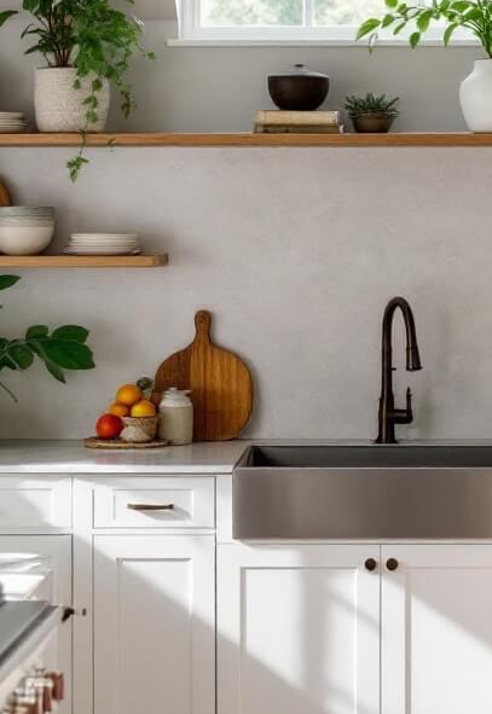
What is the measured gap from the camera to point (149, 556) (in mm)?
5180

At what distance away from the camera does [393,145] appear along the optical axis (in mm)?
5522

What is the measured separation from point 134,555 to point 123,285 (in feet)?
3.37

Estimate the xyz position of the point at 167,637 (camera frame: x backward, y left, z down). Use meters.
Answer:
(-5.17, 0.21, 0.76)

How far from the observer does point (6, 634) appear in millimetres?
2945

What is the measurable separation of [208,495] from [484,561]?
77cm

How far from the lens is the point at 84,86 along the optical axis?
5.63 metres

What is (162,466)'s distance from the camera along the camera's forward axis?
5.17 metres

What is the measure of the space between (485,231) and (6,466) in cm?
162

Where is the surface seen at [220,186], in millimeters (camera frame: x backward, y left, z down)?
(-5821, 74, -510)

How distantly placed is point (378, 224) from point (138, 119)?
31.1 inches

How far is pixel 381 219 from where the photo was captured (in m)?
5.77

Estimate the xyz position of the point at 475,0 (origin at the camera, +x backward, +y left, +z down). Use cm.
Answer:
(-567, -68, -104)

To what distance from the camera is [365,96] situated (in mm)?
5753

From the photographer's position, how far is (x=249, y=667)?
5153 millimetres

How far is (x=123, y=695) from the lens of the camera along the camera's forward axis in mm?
5176

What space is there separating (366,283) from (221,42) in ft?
2.73

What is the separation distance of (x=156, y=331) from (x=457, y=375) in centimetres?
93
